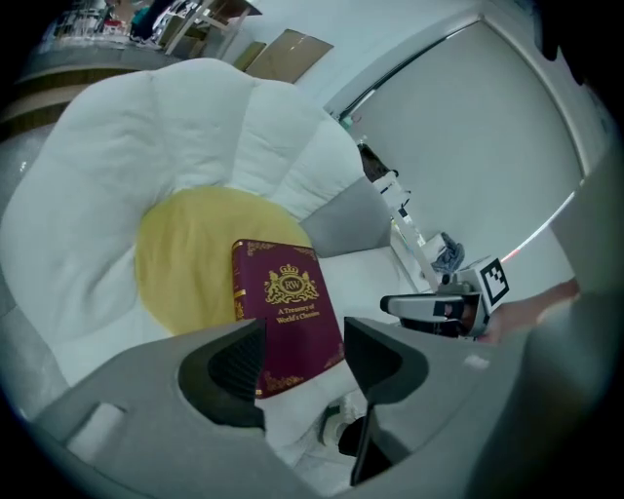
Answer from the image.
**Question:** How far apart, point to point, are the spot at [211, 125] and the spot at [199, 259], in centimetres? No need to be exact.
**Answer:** 29 centimetres

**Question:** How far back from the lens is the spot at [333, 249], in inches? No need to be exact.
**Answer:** 18 inches

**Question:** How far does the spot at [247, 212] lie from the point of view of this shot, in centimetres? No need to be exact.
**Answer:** 31 centimetres

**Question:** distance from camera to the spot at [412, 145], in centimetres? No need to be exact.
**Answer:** 83 centimetres

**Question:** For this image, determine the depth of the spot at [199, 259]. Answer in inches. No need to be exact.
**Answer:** 8 inches

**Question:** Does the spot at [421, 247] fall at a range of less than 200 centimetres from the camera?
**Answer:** Yes

